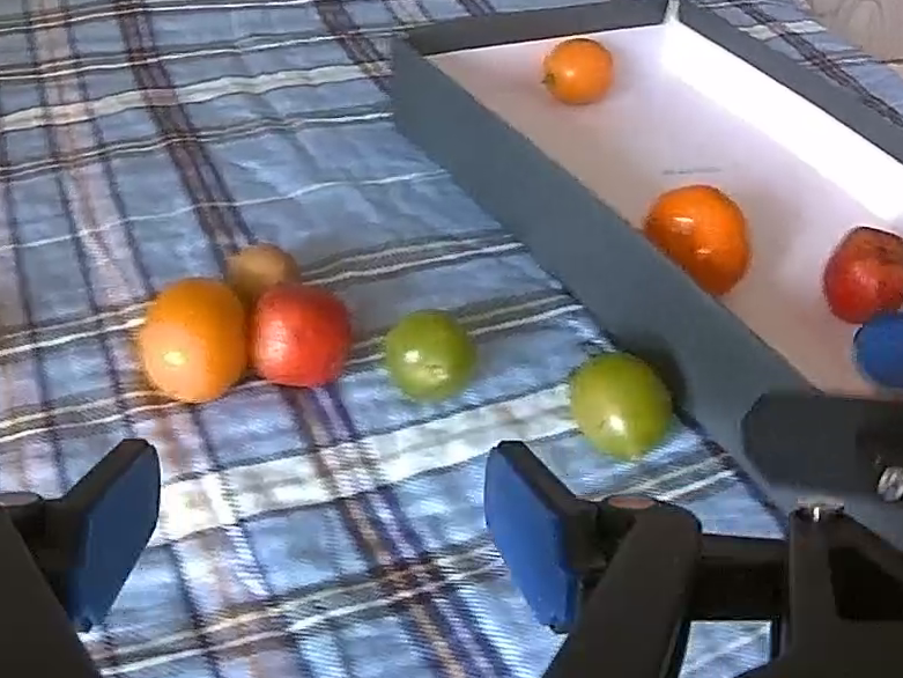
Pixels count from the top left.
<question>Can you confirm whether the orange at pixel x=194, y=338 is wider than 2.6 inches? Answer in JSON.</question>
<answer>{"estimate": false}</answer>
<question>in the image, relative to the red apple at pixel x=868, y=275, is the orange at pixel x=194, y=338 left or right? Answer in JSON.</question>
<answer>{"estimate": "left"}</answer>
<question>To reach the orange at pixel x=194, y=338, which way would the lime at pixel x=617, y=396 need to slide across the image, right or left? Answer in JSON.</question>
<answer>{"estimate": "left"}</answer>
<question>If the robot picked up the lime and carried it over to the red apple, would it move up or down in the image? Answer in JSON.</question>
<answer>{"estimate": "up"}</answer>
